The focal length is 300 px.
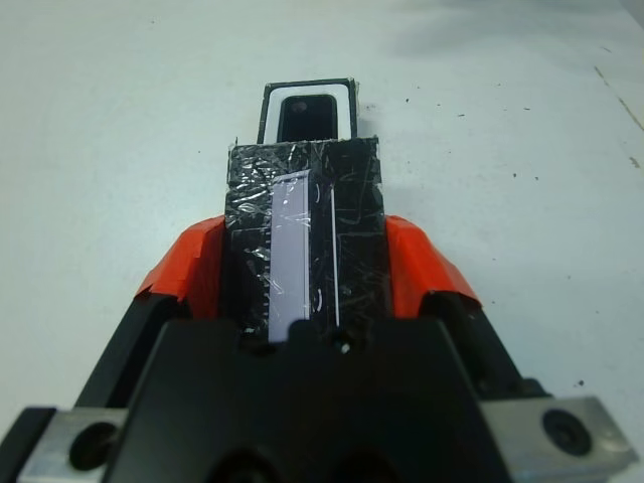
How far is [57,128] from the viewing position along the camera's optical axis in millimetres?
244

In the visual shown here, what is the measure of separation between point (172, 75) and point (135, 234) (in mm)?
154

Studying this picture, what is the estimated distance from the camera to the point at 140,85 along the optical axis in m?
0.253

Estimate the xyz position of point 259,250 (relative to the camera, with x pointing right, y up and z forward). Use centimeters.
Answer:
(-1.6, 0.1, 11.0)

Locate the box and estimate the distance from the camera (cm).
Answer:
[270, 102], 16.6 cm

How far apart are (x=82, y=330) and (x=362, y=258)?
0.490 ft

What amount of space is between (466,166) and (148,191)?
19.0 centimetres

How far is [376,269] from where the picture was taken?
10.4 cm

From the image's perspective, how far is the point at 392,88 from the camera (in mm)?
200

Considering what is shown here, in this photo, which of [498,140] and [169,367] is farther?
[498,140]

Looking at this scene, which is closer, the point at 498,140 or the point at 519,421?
the point at 519,421

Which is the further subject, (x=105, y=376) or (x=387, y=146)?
(x=387, y=146)

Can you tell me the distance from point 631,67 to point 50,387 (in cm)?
37.6

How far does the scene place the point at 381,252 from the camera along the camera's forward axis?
0.106m

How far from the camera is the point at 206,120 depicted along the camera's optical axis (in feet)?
0.710

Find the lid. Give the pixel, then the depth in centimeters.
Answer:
(301, 230), 11.0 centimeters

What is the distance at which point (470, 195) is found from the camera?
0.155 metres

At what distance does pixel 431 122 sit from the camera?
0.182 metres

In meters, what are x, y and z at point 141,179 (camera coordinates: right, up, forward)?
(-0.106, 0.048, 0.200)
